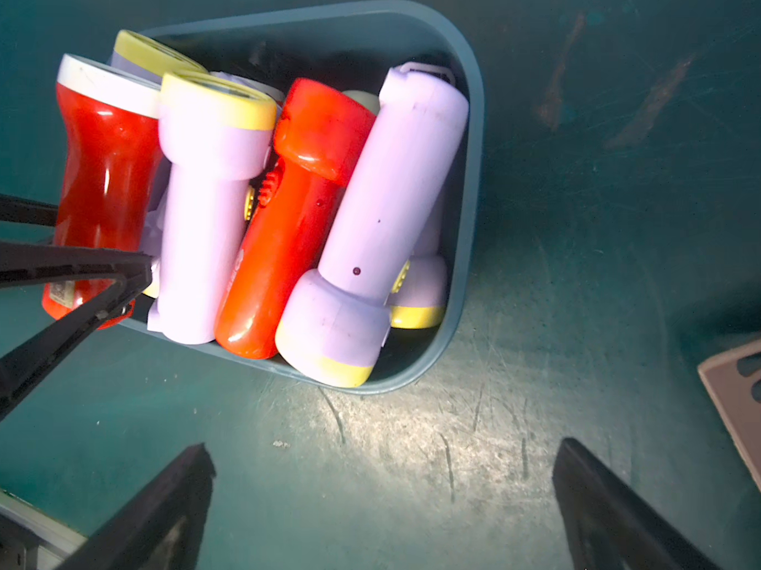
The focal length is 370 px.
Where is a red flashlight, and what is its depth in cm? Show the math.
Pixel: (325, 124)
Edge pixels: (231, 352), (337, 91)
Span in the image = √((337 - 231)² + (352 - 91)²) = 282 px
True span ≈ 12.5 cm
Depth = focal length · true span / span in the image = 370 · 12.5 / 282 = 16.4 cm
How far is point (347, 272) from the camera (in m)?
0.153
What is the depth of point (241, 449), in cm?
27.1
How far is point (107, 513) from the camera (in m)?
0.322
